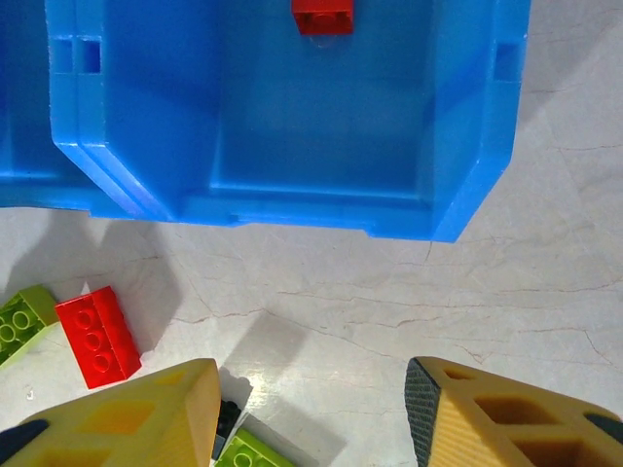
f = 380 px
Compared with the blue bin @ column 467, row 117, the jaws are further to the left in the image.
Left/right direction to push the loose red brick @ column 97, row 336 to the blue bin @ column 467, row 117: right.
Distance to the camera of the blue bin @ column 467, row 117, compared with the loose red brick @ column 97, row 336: closer.
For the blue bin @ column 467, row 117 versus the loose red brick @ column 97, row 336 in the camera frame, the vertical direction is up.
